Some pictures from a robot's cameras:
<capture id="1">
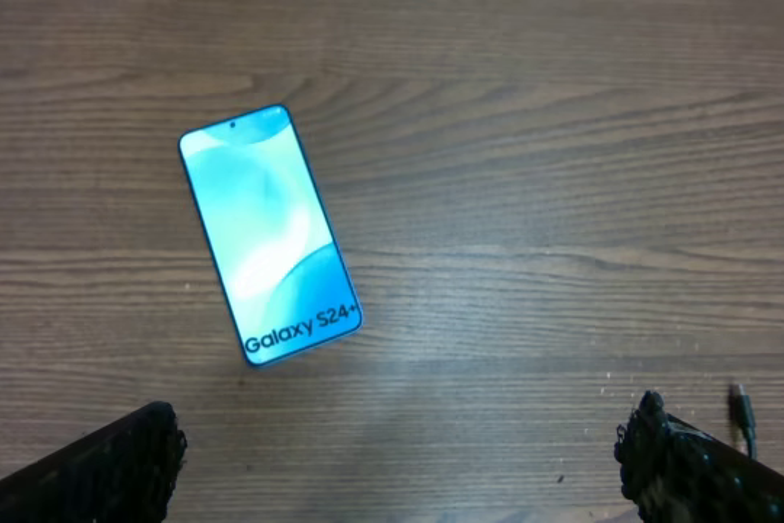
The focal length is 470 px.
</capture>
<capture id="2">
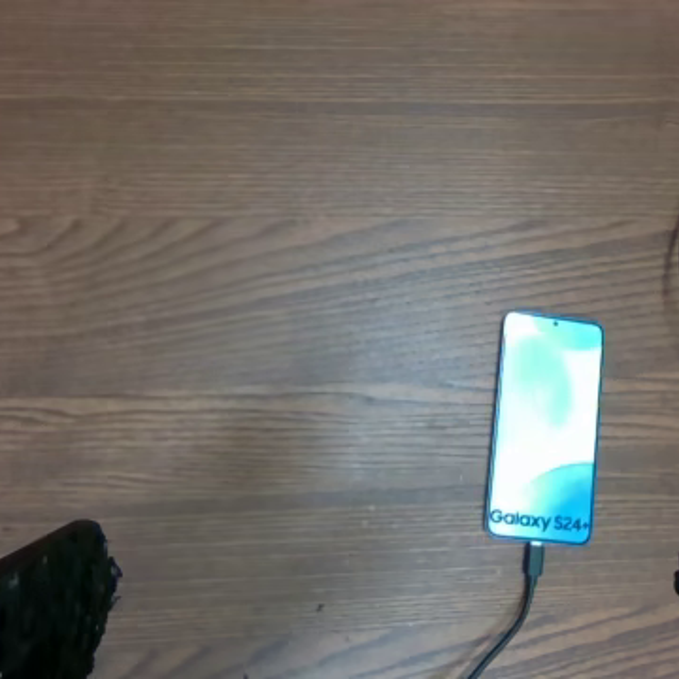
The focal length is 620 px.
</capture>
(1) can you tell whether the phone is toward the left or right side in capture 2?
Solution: Right.
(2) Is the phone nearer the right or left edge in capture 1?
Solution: Left.
